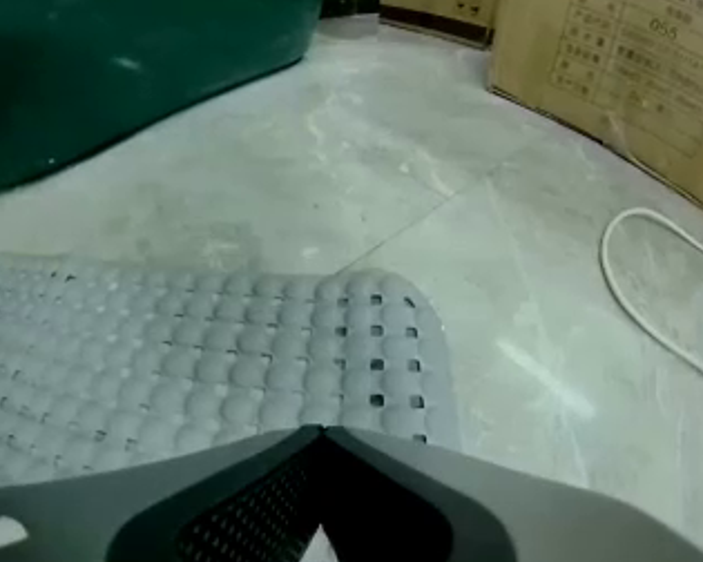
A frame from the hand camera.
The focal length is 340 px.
### Can you estimate how far the spot at (349, 54) is from the spot at (150, 386)?
[A] 20 centimeters
[B] 41 centimeters
[C] 84 centimeters
[C]

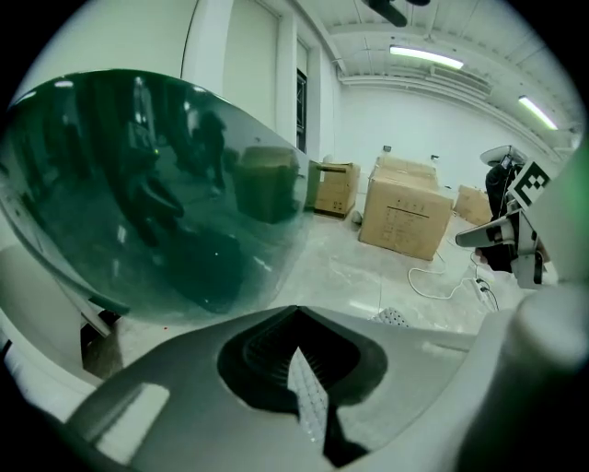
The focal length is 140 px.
### Can you estimate how far the spot at (408, 251) is from the spot at (412, 297)?
[A] 39 centimeters
[B] 12 centimeters
[C] 7 centimeters
[D] 22 centimeters
[A]

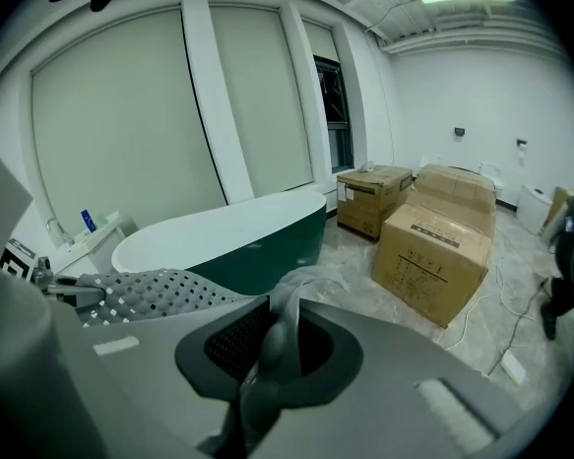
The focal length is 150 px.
### Can you estimate how far the spot at (223, 98) is from the spot at (290, 129)?
[A] 332 centimeters
[B] 66 centimeters
[C] 113 centimeters
[D] 194 centimeters
[B]

